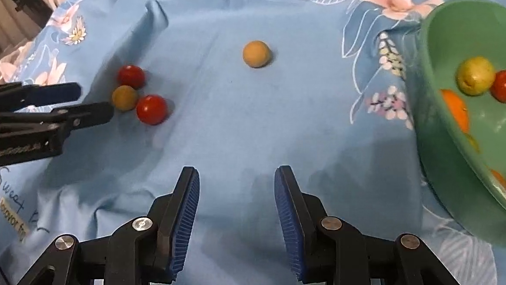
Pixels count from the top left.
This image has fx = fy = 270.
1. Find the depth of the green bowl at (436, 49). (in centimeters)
16.8
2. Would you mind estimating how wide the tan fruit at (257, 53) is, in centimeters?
2.8
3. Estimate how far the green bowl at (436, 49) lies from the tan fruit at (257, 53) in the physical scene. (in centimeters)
15.9
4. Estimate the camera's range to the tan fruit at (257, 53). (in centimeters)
24.4
